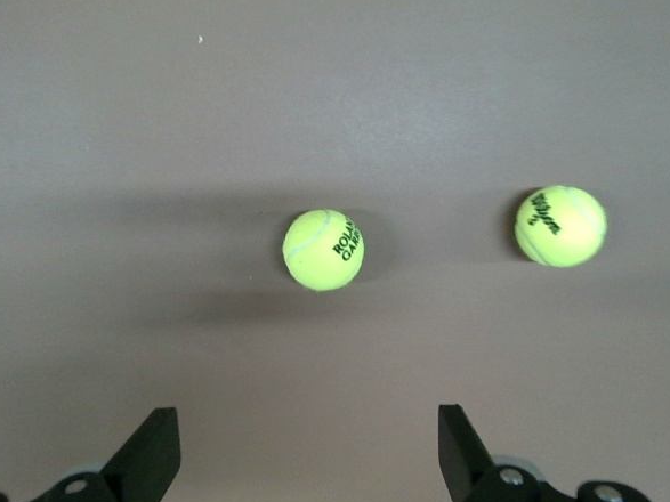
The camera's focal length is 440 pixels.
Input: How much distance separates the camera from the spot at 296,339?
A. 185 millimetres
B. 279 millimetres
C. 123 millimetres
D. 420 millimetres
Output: D.
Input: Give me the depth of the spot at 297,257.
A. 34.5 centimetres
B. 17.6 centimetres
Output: A.
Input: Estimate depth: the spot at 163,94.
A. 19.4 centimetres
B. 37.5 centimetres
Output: B.
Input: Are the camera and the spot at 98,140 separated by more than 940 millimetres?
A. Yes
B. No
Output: B.
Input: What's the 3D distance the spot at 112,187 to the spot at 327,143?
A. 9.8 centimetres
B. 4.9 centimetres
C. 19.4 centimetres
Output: C.
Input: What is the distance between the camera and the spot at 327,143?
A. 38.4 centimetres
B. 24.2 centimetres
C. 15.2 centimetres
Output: A.
